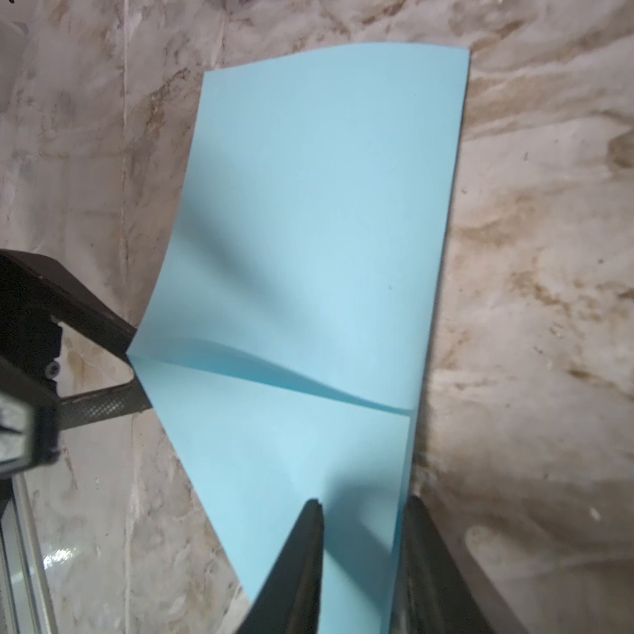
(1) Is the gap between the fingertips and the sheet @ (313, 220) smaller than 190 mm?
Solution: Yep
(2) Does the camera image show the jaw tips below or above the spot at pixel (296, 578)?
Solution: Above
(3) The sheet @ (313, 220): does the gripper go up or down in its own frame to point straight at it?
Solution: Up
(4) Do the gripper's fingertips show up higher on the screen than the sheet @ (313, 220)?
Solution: Nope
